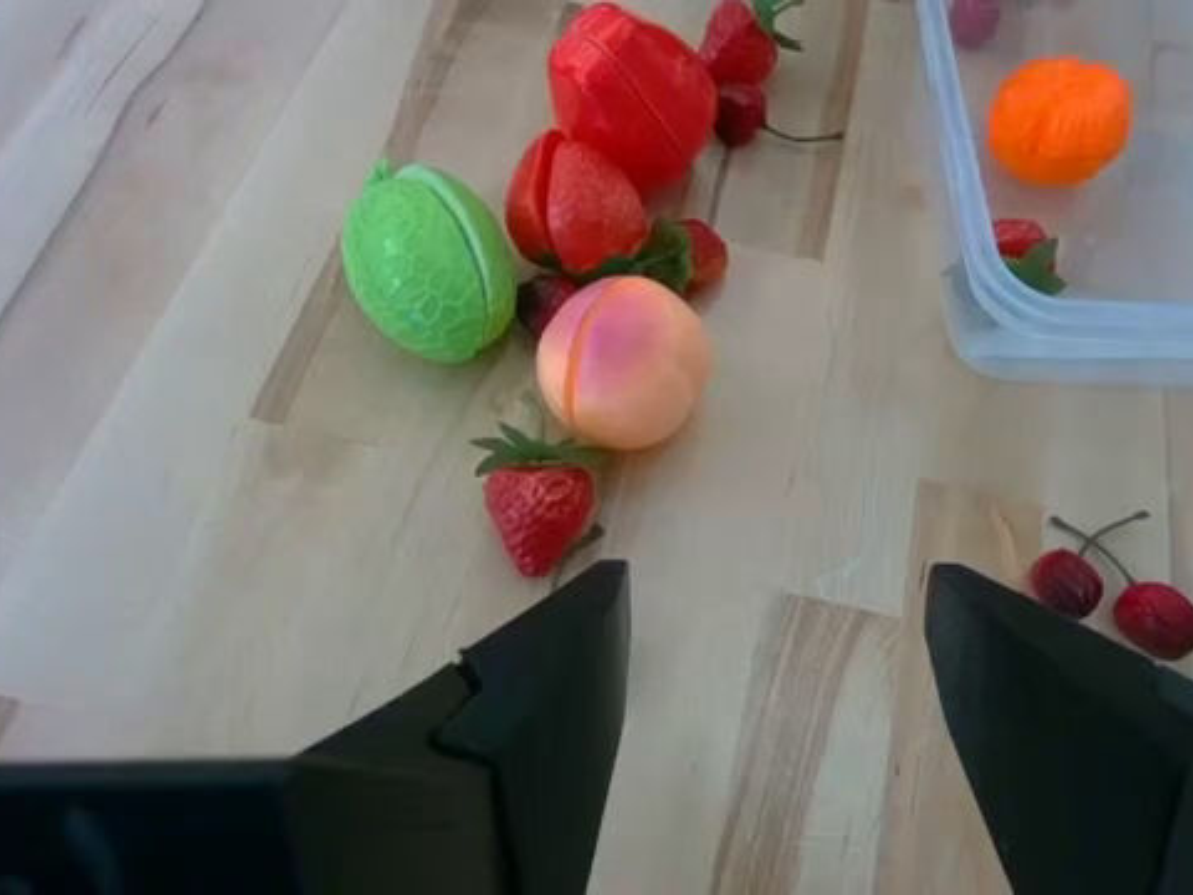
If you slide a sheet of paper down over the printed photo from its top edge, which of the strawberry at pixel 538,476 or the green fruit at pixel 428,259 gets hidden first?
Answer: the green fruit
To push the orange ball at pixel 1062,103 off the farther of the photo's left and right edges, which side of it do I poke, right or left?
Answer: right
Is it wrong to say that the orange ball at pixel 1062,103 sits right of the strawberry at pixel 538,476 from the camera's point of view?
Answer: no
